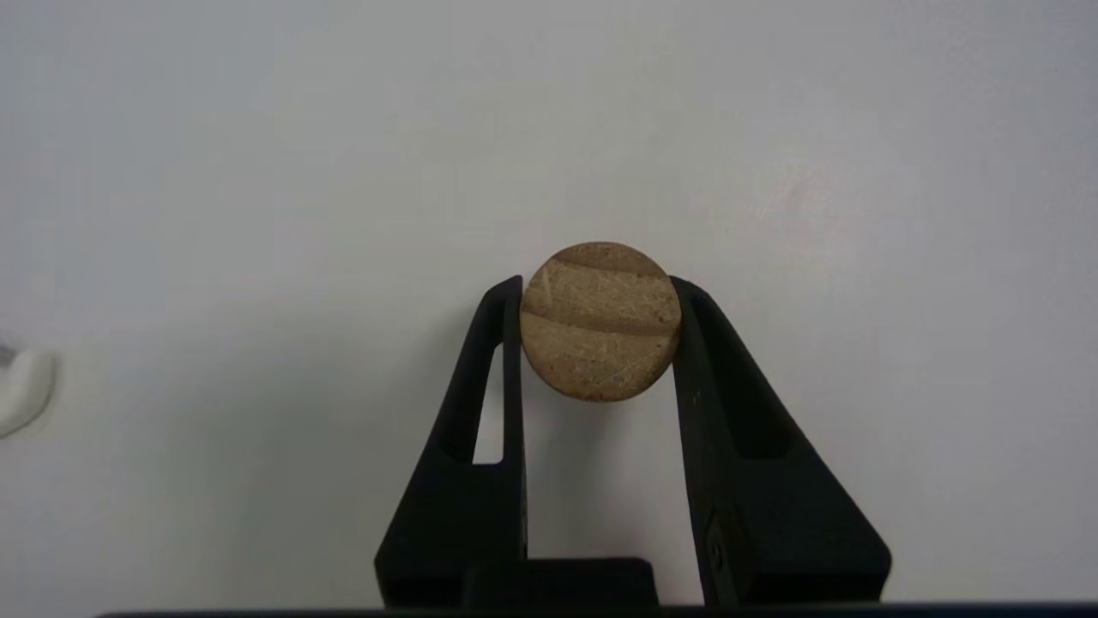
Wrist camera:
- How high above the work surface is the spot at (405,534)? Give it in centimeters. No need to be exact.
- 8 cm
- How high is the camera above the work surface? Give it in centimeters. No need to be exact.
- 15 cm
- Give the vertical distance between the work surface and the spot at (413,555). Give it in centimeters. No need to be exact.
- 8 cm
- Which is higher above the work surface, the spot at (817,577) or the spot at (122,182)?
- the spot at (817,577)
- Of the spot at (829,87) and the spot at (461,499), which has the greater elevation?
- the spot at (461,499)
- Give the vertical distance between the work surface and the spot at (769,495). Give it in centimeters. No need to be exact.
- 8 cm
